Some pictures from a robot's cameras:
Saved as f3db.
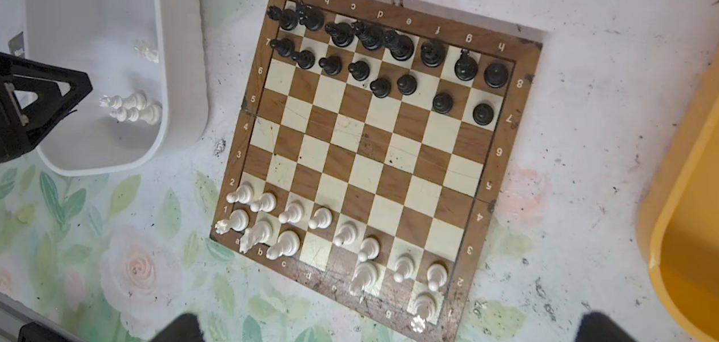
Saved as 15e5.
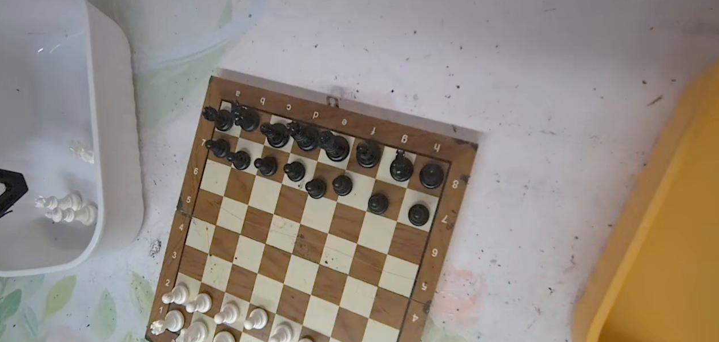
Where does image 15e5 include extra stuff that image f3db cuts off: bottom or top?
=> top
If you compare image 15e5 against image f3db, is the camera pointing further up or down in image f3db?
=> down
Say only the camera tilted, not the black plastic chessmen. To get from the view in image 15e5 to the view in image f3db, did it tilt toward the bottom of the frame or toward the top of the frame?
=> toward the bottom of the frame
